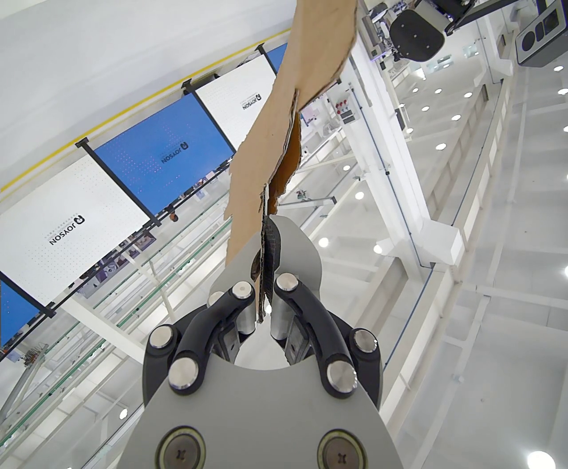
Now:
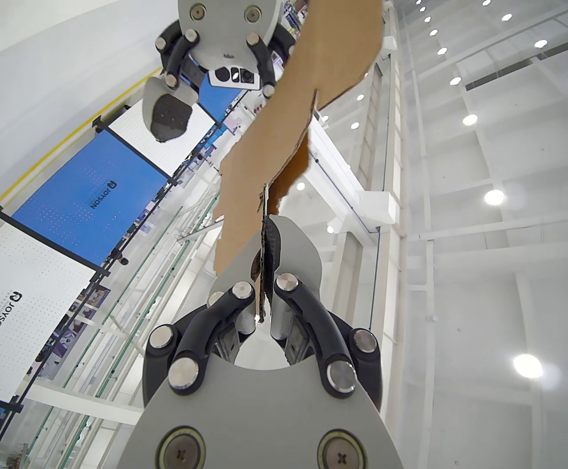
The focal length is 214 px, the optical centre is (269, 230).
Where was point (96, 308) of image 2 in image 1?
[140, 251]
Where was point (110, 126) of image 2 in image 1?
[196, 91]
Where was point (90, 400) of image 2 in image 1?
[111, 327]
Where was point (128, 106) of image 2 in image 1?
[217, 75]
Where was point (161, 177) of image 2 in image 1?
[228, 151]
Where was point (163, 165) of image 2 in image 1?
[233, 139]
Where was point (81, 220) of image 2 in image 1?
[150, 170]
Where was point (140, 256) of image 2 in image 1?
[188, 218]
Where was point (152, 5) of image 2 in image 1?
out of view
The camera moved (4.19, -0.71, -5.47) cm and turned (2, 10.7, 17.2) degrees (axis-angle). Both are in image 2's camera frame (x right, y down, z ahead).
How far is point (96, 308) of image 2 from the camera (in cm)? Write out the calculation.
In image 1: (140, 251)
Lens distortion: small
With the camera's turn undone = (140, 251) rotated by (-2, -10.7, -17.2) degrees = (93, 312)
Parallax in y = 312 - 308 = 4 px, too small to triangulate
Depth by eye ≈ 387.9 cm
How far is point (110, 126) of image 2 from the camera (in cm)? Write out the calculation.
In image 1: (196, 91)
Lens distortion: small
With the camera's turn undone = (196, 91) rotated by (-2, -10.7, -17.2) degrees = (109, 123)
Parallax in y = 123 - 126 = -3 px, too small to triangulate
Depth by eye ≈ 249.5 cm
